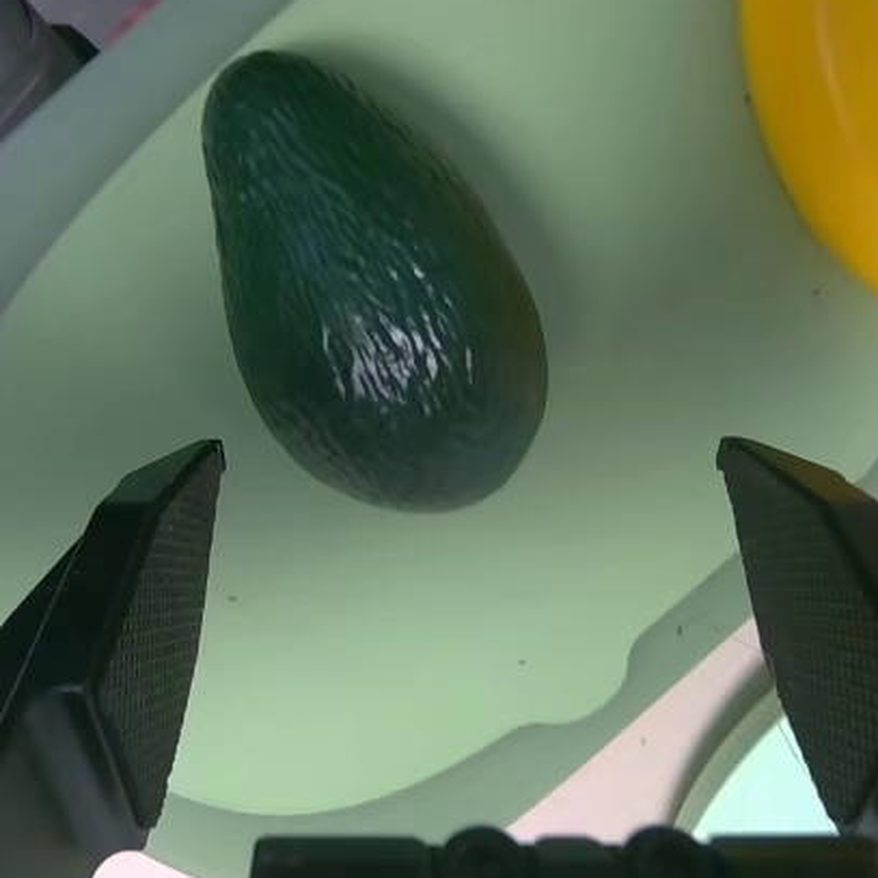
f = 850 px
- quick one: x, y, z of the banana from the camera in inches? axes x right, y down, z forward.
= (4.2, -2.1, 7.5)
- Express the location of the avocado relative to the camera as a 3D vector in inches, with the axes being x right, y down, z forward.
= (-0.1, -0.7, 5.8)
